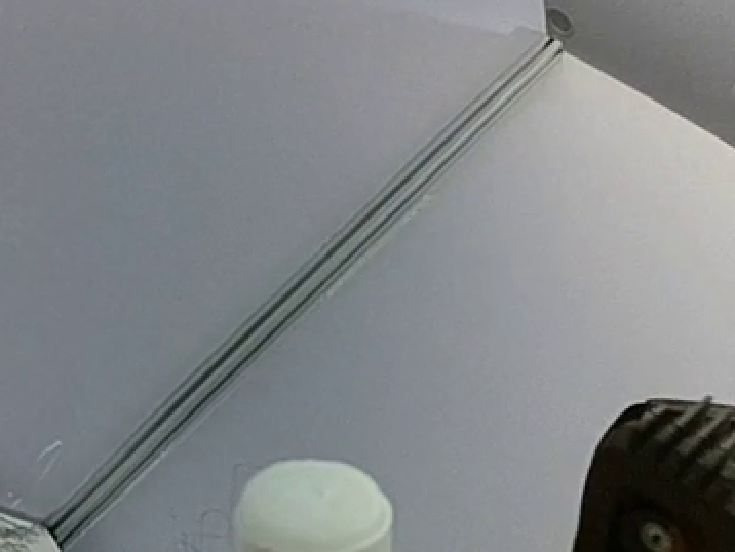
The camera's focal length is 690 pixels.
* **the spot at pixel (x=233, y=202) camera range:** 0.713 m.
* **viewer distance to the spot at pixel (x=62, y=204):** 0.562 m.
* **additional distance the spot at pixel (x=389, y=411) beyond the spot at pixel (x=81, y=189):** 0.195 m.
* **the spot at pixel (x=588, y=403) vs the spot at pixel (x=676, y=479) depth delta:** 0.599 m.
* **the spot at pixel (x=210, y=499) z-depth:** 0.761 m.
